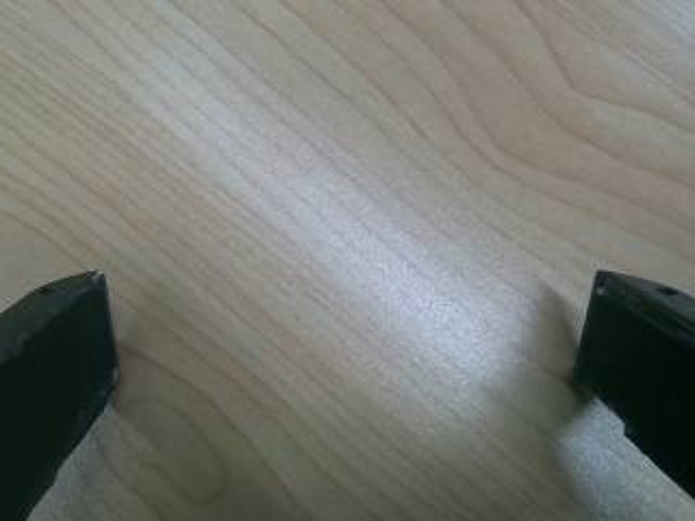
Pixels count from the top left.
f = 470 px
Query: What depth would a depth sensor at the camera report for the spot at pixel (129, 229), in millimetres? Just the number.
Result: 99
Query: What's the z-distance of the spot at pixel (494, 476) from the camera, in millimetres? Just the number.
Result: 94
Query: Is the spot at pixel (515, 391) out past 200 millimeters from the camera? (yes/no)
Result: no
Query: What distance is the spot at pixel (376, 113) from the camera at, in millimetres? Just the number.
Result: 111
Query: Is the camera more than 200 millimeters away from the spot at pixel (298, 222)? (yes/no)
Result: no
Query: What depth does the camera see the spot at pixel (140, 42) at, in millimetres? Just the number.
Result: 110
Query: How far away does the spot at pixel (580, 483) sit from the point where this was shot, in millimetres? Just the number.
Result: 95
